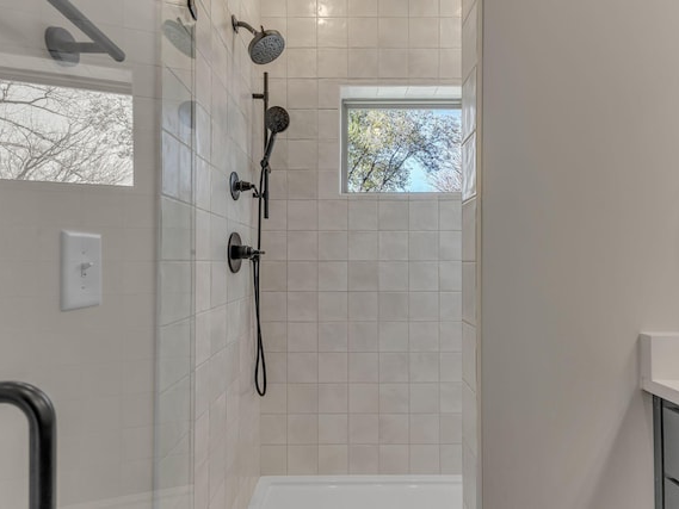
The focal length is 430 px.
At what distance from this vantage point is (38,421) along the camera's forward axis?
486mm

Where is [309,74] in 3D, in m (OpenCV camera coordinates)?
(-0.16, -0.98, 2.36)

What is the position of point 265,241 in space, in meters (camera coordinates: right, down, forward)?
(-0.40, -0.07, 2.37)

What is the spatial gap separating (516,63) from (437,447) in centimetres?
203

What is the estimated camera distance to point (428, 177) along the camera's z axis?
2.54 metres

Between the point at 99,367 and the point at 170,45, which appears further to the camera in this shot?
the point at 170,45

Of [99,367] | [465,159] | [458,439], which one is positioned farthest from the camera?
[458,439]

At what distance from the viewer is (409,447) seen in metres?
2.35

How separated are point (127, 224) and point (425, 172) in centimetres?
192

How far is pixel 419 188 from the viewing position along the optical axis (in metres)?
2.52

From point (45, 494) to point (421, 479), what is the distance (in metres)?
2.17

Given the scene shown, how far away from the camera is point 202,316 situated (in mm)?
1378

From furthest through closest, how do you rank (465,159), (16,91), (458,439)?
1. (458,439)
2. (465,159)
3. (16,91)

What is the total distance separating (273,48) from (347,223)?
0.93 metres

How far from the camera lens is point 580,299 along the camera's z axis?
92 centimetres

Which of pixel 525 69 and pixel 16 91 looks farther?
pixel 525 69

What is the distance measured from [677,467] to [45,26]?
1349 mm

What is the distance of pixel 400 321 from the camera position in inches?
93.2

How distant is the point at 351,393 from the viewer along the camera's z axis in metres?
2.37

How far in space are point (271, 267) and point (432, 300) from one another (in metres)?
0.90

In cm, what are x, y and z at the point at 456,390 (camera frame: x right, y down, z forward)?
(64, 74, 236)

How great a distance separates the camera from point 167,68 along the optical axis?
1.11 metres

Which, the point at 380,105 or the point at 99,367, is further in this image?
the point at 380,105
